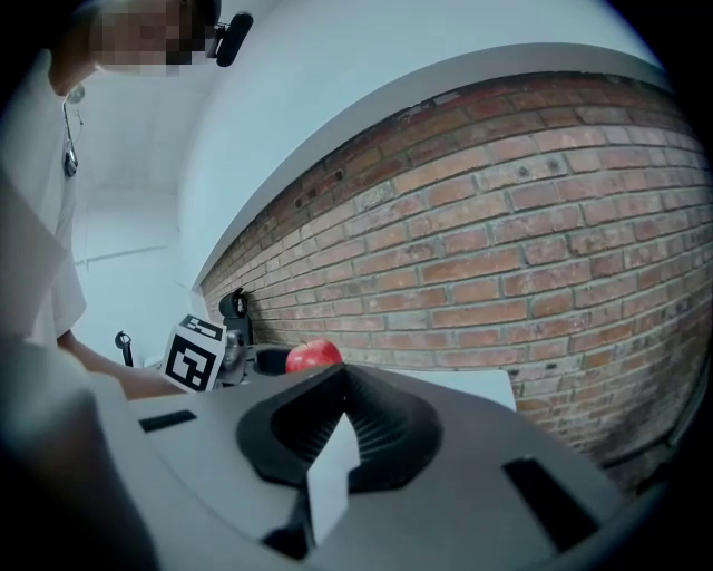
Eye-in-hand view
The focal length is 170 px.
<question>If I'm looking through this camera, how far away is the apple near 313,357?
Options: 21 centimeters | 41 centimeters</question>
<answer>21 centimeters</answer>
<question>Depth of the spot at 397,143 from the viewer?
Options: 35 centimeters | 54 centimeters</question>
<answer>35 centimeters</answer>
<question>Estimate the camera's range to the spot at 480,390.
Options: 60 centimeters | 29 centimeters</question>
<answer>29 centimeters</answer>
